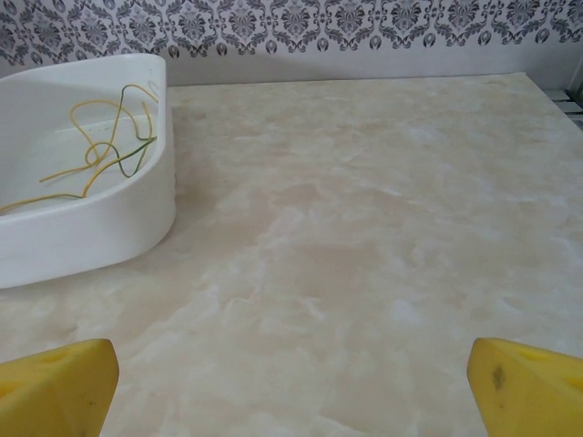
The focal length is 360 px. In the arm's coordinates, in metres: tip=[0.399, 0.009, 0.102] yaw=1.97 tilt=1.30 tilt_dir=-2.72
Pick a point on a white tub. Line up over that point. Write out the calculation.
White tub: at (51, 238)
Where the gripper would land: below the picture
Offset right in the picture ~ -0.138 m
Offset up in the picture ~ 0.097 m
Picture right, in the arm's axes = (cos(yaw), sin(yaw)) = (cos(1.97), sin(1.97)) = (-0.389, 0.921)
Picture up, in the arm's axes = (-sin(yaw), cos(yaw)) = (-0.921, -0.389)
Move = offset right * picture right + offset up * picture up = -0.138 * (-0.389, 0.921) + 0.097 * (-0.921, -0.389) = (-0.036, -0.165) m
New position = tip + move = (0.399, 0.009) + (-0.036, -0.165) = (0.363, -0.156) m
Length of the move = sqrt((-0.036)**2 + (-0.165)**2) = 0.169 m
Lined up to begin with (within 0.02 m)? 0.169 >= 0.02, so no
